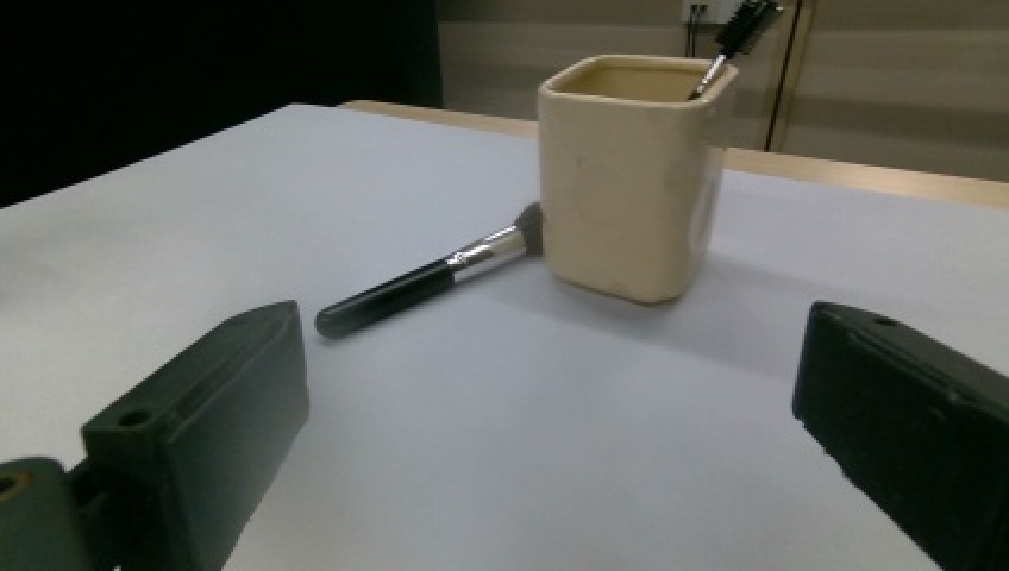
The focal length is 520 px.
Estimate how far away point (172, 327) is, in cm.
29.7
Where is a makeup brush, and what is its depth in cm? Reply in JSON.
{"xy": [348, 315], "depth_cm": 27.2}
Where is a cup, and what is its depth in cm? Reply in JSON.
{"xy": [631, 146], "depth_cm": 22.6}
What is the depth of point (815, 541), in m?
0.17
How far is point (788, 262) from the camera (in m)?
0.30
